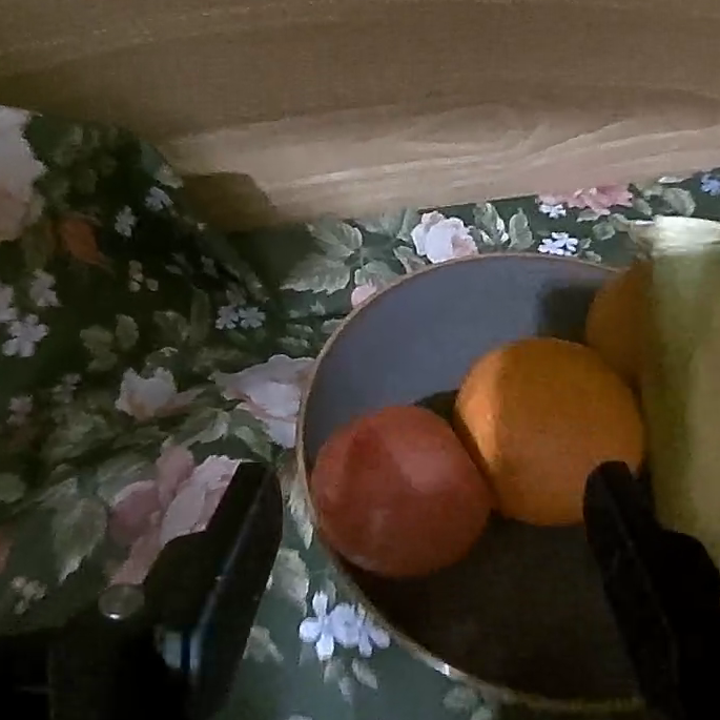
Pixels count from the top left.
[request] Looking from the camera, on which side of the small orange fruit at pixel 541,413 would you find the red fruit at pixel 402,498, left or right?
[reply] left
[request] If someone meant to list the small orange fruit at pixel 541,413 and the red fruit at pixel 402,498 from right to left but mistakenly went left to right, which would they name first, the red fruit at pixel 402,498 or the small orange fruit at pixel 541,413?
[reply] the red fruit
